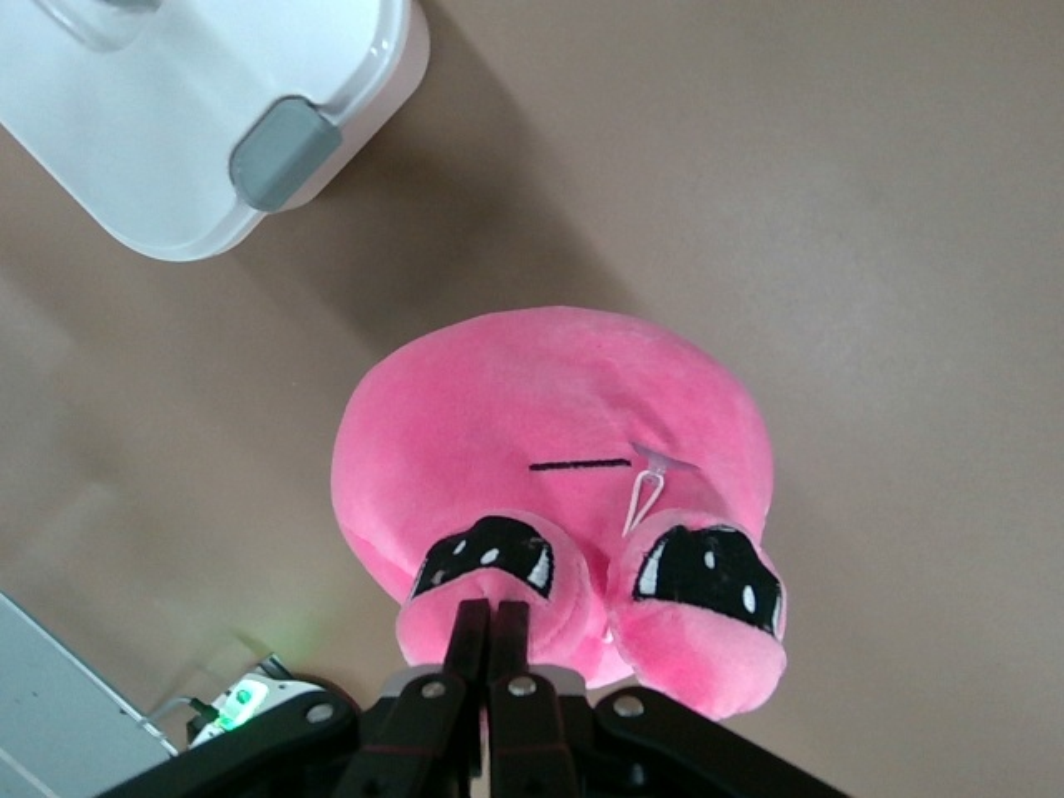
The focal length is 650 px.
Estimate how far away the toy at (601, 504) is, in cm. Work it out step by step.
Actual size ≈ 15.4 cm
Edges: (332, 456), (763, 534)
Apparent size = √((763 - 332)² + (534 - 456)²) = 438 px
Distance from the camera = focal length · actual size / apparent size = 650 · 15.4 / 438 = 22.9 cm
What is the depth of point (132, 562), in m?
0.667
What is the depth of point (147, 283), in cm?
56.0
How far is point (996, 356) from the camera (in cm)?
47.6
